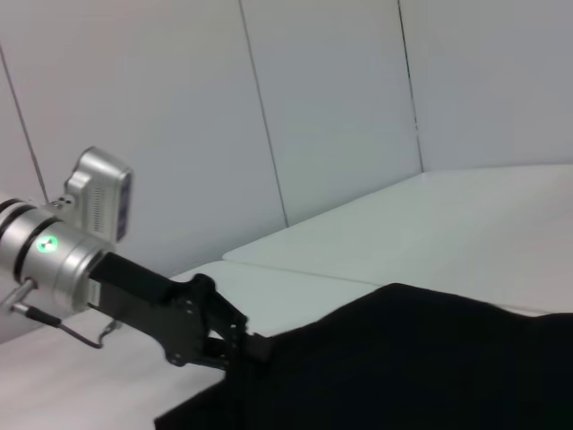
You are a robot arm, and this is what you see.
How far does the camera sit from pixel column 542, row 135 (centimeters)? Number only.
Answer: 104.6
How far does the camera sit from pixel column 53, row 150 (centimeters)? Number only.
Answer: 79.9
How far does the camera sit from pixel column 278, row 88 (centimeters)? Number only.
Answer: 100.6
